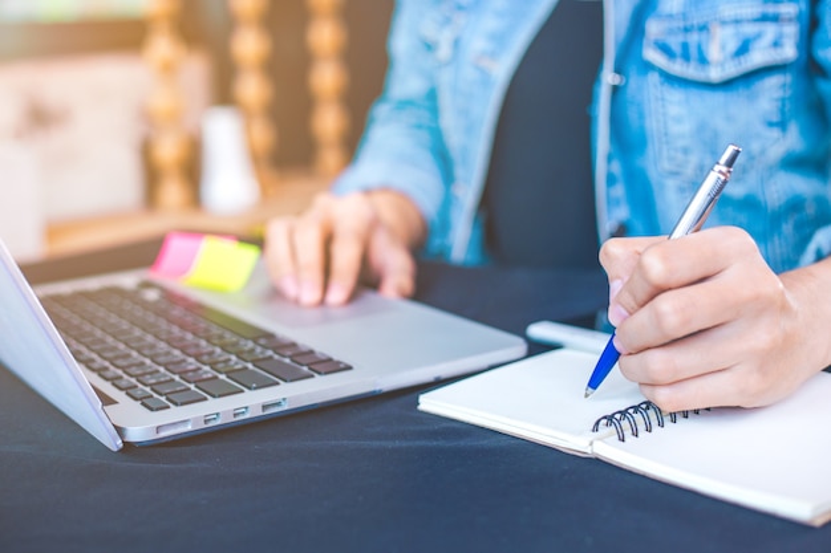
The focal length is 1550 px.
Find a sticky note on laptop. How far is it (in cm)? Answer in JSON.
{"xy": [206, 260], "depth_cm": 104.4}
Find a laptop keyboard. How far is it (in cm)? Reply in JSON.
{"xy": [177, 345], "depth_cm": 85.9}
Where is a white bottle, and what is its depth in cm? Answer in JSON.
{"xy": [226, 163], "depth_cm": 201.3}
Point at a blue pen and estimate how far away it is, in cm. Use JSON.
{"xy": [681, 230], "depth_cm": 75.2}
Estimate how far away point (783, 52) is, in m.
1.044
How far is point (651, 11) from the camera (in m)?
1.137
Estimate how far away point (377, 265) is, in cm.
104.5
